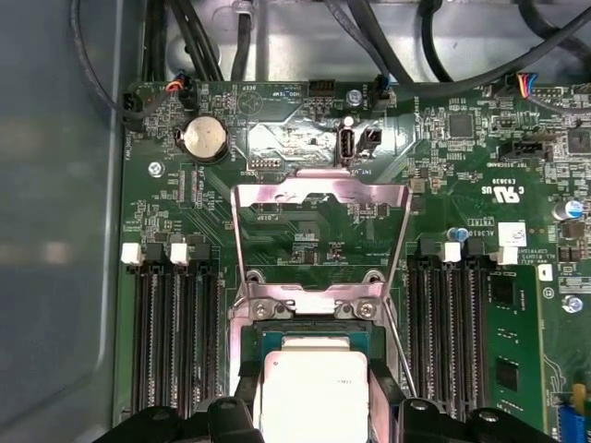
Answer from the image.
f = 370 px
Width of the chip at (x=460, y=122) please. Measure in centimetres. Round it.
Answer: 1 cm
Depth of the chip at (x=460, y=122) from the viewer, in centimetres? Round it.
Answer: 18 cm
